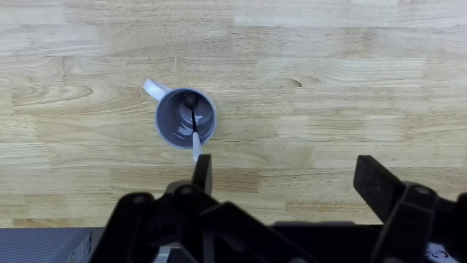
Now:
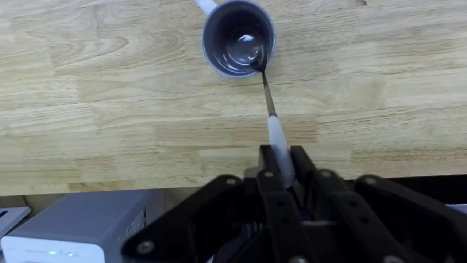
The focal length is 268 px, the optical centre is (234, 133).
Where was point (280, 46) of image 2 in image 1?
[231, 110]
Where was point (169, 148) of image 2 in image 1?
[123, 190]
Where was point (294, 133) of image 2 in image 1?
[238, 184]
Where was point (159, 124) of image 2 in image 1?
[115, 167]
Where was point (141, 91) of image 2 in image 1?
[101, 136]
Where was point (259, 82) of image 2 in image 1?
[212, 139]
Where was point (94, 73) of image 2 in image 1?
[55, 116]
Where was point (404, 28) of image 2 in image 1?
[329, 108]
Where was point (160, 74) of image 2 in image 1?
[121, 123]
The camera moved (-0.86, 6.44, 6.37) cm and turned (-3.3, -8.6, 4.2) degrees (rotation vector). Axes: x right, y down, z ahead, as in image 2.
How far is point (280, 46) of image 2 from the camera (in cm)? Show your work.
Same point in image 1: (231, 110)
Lens distortion: small
Without the rotation = (231, 110) rotated by (3.3, 8.6, -4.2) degrees = (269, 93)
Shift in y = 93 - 46 = 47 px
Pixels from centre = 93 - 133 = -40 px
Depth = (focal length * move down - pixels from centre * move ahead) / shift = (268 * 6.44 - (-40) * 6.37) / 47 = (1725.92 - (-254.8)) / 47 = 1980.72 / 47 = 42.1 cm
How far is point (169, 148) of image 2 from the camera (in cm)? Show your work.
Same point in image 1: (123, 190)
Lens distortion: small
Without the rotation = (123, 190) rotated by (3.3, 8.6, -4.2) degrees = (172, 178)
Shift in y = 178 - 148 = 30 px
Pixels from centre = 178 - 133 = 45 px
Depth = (focal length * move down - pixels from centre * move ahead) / shift = (268 * 6.44 - 45 * 6.37) / 30 = (1725.92 - 286.65) / 30 = 1439.27 / 30 = 48.0 cm
